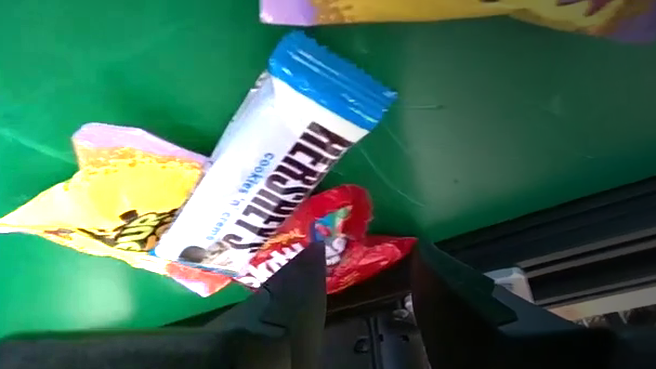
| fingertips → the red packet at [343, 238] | 0.02 metres |
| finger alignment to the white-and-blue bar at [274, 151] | 0.03 metres to the left and 0.03 metres up |
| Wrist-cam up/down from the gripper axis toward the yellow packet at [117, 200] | up |
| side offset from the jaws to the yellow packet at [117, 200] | 0.07 metres to the left |
